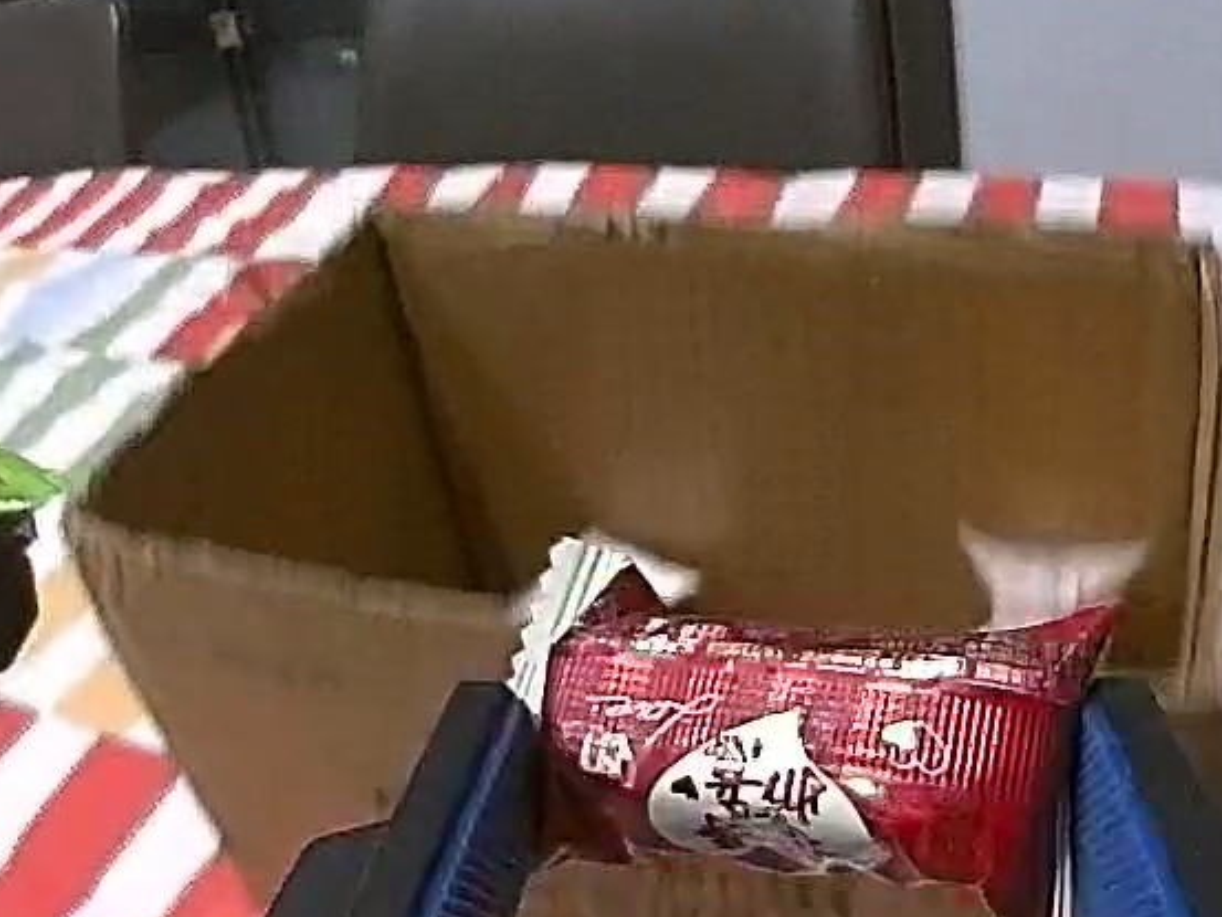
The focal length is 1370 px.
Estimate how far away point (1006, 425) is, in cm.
34.6
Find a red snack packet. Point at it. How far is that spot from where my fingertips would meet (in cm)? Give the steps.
Where the fingertips would meet: at (809, 720), depth ≈ 12.9 cm
Red snack packet: at (814, 747), depth ≈ 11.1 cm
Forward = object depth − fingertip depth = 11.1 − 12.9 = -1.8 cm
Right of the fingertips ≈ 0.0 cm
Down from the fingertips ≈ -0.3 cm
Straight-line distance = √(forward² + right² + down²) = √((-1.8)² + 0.0² + (-0.3)²) = 1.8 cm
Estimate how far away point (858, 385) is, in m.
0.352
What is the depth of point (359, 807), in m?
0.269
